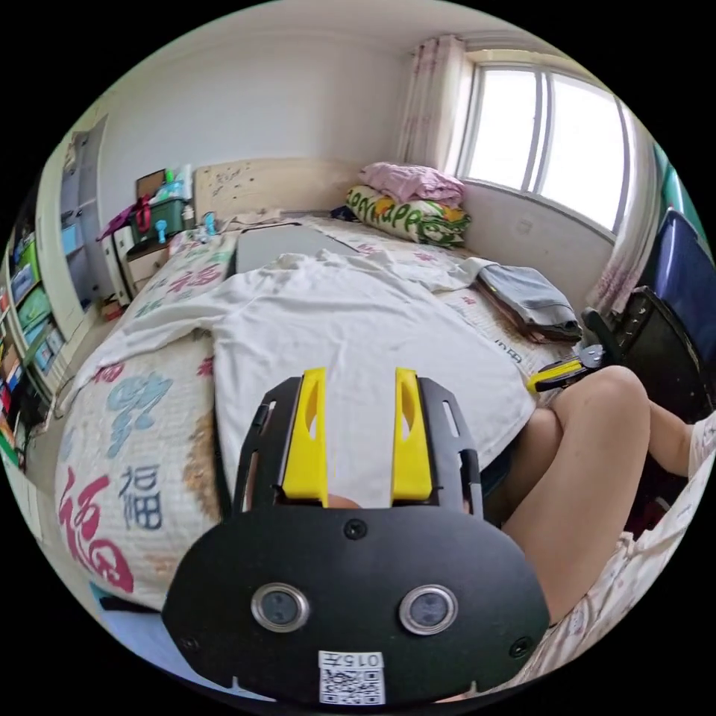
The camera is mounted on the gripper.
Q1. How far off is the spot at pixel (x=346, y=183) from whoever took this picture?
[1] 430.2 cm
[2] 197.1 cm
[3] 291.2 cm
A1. [2] 197.1 cm

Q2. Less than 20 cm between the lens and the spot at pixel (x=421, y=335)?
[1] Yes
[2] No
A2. [2] No

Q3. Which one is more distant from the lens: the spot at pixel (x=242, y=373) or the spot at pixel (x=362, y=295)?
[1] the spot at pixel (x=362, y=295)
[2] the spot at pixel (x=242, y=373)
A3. [1] the spot at pixel (x=362, y=295)

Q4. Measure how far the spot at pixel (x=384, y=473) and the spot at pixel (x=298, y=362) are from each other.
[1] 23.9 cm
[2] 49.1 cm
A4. [1] 23.9 cm

